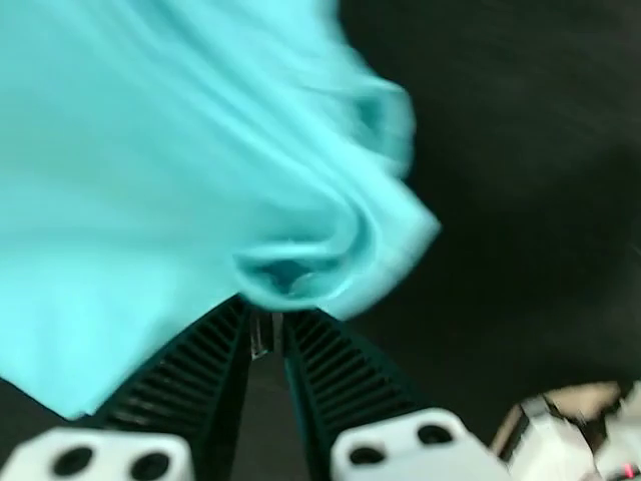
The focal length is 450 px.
What's the z-distance of the teal shirt near (151, 191) from the camera? No need to be exact. Answer in a sentence. I'd say 14 cm.
Can you tell me whether pixel (161, 384) or pixel (318, 210) is closer to the camera? Answer in a sentence. Pretty sure it's pixel (161, 384).
If I'm looking through this camera, how far away is pixel (407, 133)? No need to be exact. Answer in a sentence. Pixel (407, 133) sits about 14 cm away.
What's the z-distance of pixel (171, 418) from the camera? No need to be exact. Answer in a sentence. That's 8 cm.
In terms of depth, which comes first from the camera: pixel (102, 124) or pixel (566, 435)? Answer in a sentence. The closer one is pixel (102, 124).
